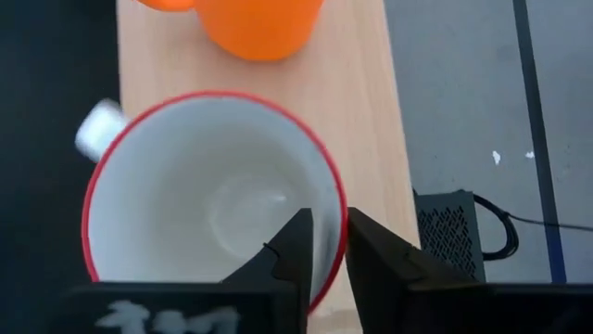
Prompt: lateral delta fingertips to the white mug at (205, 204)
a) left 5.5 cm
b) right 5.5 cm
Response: a) left 5.5 cm

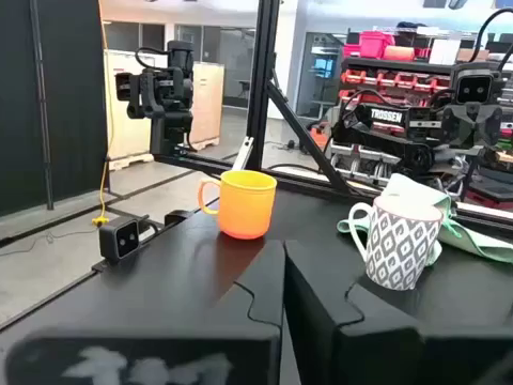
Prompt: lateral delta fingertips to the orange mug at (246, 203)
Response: left 1.0 cm

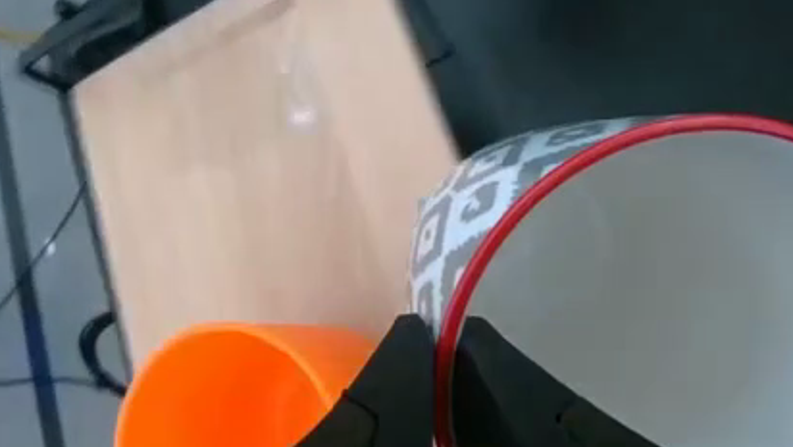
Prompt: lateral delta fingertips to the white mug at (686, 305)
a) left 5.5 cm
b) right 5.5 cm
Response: b) right 5.5 cm

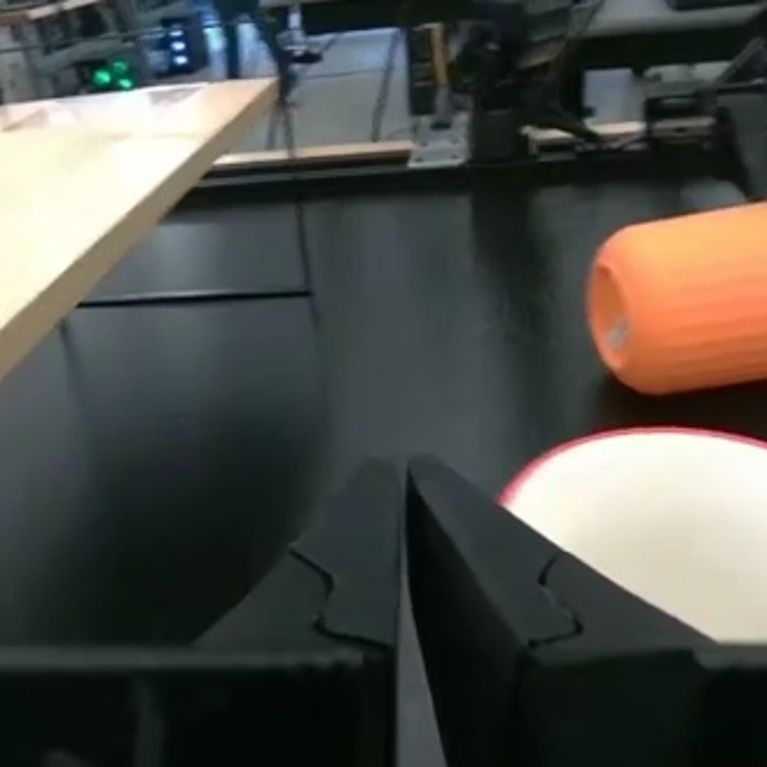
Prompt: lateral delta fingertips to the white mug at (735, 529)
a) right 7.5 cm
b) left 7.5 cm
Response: a) right 7.5 cm

